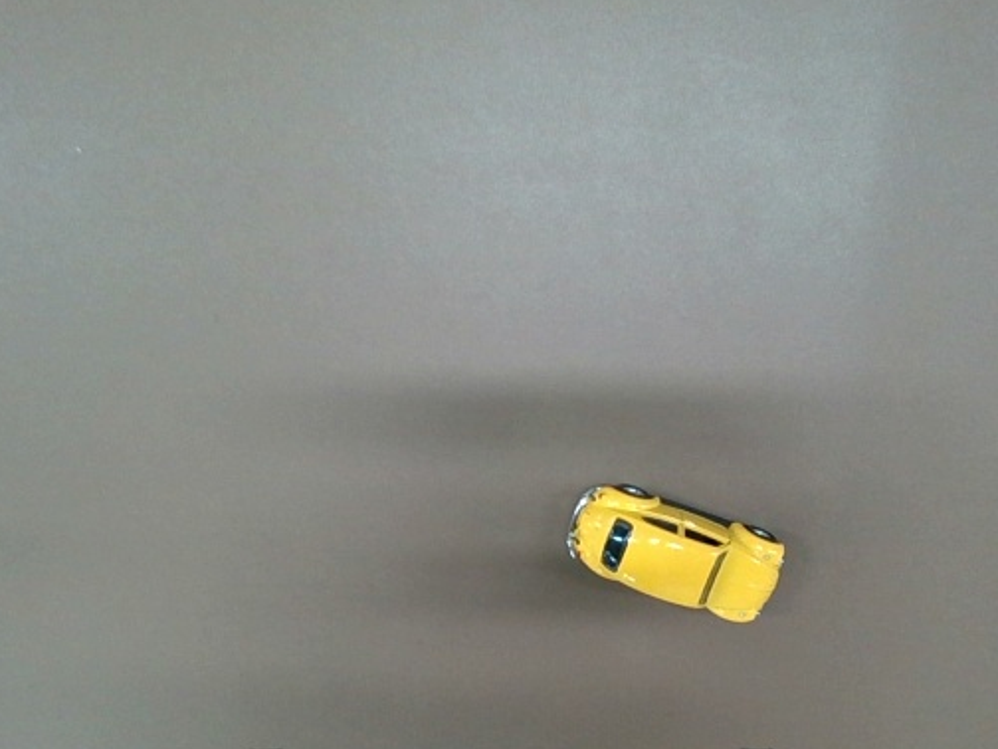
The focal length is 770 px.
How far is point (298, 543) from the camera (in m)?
0.416
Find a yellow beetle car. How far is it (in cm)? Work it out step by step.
Pixel: (682, 555)
Endpoints: (573, 518), (775, 584)
Size in pixels = √((775 − 573)² + (584 − 518)²) = 213 px
True size ≈ 10.6 cm
Distance = focal length × true size ÷ size in pixels = 770 × 10.6 ÷ 213 = 38.3 cm
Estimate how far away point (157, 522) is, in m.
0.418
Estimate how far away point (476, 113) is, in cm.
35.6
